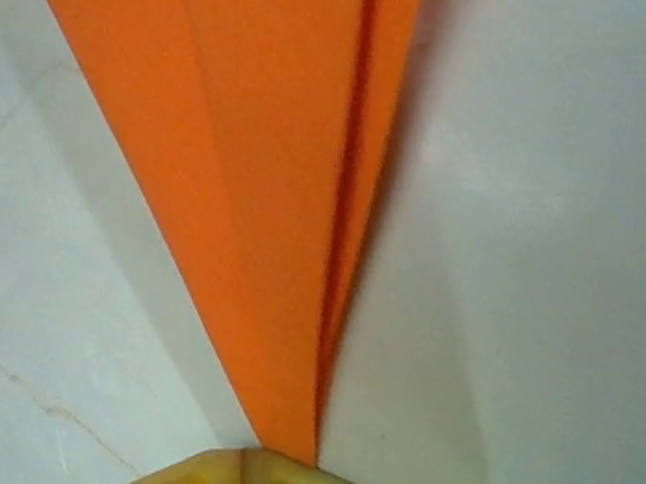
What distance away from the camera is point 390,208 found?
2.51 inches

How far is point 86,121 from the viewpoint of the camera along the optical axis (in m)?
0.092

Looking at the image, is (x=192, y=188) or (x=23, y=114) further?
(x=23, y=114)

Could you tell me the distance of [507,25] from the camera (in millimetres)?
52

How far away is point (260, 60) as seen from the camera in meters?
0.064

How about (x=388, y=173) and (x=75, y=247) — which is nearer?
(x=388, y=173)

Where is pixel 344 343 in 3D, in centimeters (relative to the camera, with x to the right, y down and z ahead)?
(0.2, 1.0, 7.4)

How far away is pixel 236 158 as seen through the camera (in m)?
0.071

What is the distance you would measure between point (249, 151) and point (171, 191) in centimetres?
1.5

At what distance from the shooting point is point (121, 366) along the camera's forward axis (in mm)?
110

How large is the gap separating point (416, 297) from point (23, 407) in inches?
4.37

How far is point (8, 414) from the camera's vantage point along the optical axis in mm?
155

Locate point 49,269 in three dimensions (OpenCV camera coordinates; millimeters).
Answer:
(-45, 5, 115)

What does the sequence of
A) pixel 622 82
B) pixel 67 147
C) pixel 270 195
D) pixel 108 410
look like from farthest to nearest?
pixel 108 410 → pixel 67 147 → pixel 270 195 → pixel 622 82

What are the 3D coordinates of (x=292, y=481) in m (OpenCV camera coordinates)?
(-0.004, 0.027, 0.083)

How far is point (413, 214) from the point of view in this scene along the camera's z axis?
0.205 feet

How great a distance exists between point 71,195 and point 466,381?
0.063 m

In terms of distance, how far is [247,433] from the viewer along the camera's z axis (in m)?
0.094

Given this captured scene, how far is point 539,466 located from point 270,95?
0.130ft

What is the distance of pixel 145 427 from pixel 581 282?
7.7 cm

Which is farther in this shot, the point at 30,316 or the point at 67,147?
the point at 30,316

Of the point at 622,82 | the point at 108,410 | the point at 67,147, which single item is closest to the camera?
the point at 622,82
